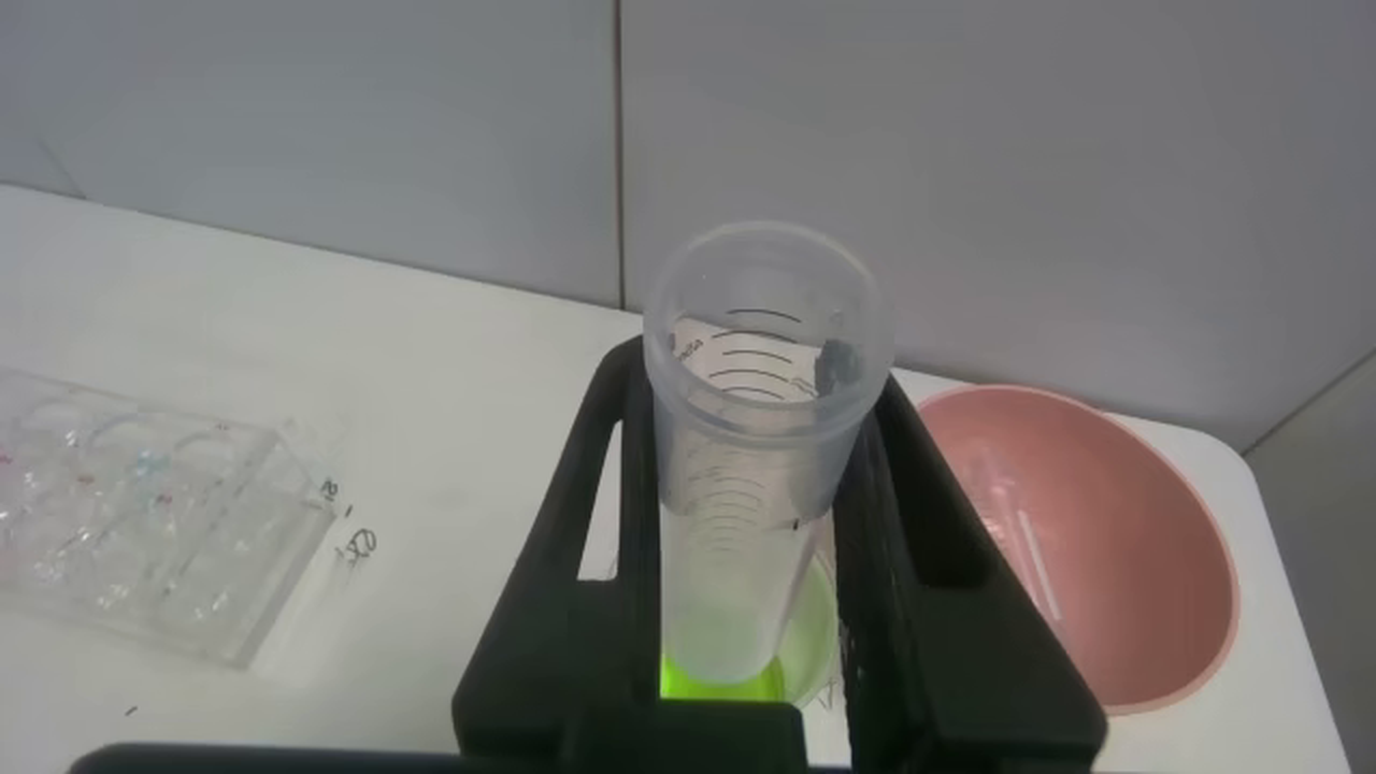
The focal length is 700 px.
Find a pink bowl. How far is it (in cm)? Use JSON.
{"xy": [1125, 566], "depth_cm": 32.4}
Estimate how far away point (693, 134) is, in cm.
34.8
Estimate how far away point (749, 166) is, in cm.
35.5
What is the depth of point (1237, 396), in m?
0.394
